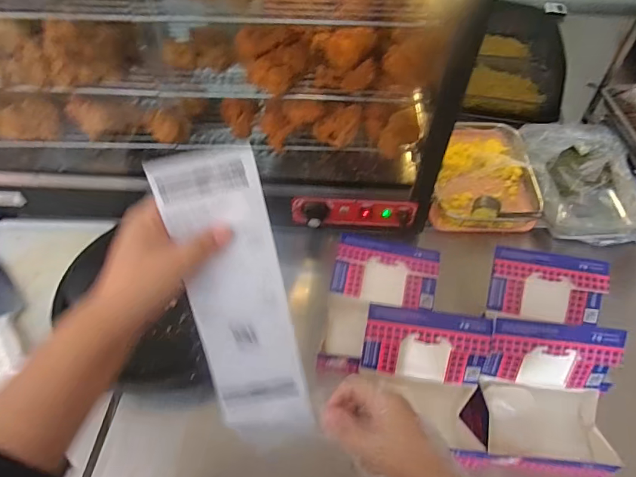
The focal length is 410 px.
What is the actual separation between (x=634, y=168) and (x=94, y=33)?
107.4 cm

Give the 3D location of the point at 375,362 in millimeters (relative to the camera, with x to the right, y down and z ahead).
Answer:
(86, 184, 613)

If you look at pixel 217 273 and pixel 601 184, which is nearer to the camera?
pixel 217 273

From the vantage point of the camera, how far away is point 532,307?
67.0cm

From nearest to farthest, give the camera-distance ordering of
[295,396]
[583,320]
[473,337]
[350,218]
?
[295,396] < [473,337] < [583,320] < [350,218]

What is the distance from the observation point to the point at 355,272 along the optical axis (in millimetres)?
703

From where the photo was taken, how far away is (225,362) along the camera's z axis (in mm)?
363

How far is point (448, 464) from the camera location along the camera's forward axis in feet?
1.104

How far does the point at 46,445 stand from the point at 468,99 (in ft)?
3.900

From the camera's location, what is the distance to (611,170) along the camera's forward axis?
905 mm

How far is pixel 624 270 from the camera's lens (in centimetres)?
107.9

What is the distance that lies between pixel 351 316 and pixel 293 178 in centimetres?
28.0

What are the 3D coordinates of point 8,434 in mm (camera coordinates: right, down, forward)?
(-211, 134, 281)

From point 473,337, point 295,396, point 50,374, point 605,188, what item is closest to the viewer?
point 50,374

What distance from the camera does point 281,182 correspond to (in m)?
0.774

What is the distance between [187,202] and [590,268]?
0.634m

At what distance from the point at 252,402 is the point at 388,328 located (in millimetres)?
269

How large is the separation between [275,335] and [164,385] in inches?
16.00

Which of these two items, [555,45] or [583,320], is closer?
[583,320]

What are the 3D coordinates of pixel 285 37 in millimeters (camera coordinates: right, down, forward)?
(-51, -311, 639)

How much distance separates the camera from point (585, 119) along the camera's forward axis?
3.629 feet

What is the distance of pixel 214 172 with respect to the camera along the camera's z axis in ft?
1.026

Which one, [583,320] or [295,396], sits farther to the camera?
[583,320]
